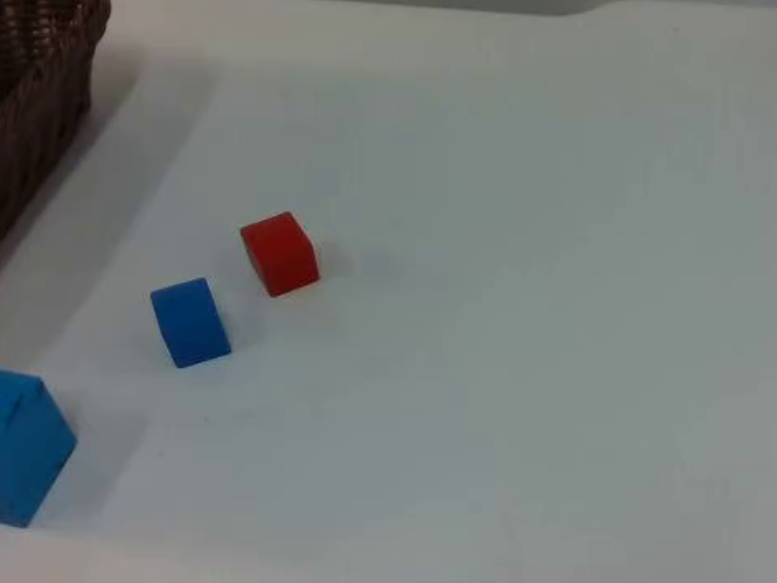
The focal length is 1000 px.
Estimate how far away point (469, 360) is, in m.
0.511
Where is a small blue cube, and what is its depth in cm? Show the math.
Position in the image: (190, 321)
Endpoints: (178, 282), (203, 363)
Size in pixels = √((203 − 178)² + (363 − 282)²) = 85 px
Physical size ≈ 4.2 cm
Distance from the camera = focal length × physical size ÷ size in pixels = 1000 × 4.2 ÷ 85 = 49.4 cm
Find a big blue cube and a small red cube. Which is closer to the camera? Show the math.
Big blue cube: pixel (7, 448), depth ≈ 43.0 cm
Small red cube: pixel (281, 255), depth ≈ 52.5 cm
Comparison: 43.0 < 52.5
Closer: big blue cube
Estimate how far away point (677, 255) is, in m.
0.557
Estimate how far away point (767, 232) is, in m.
0.568
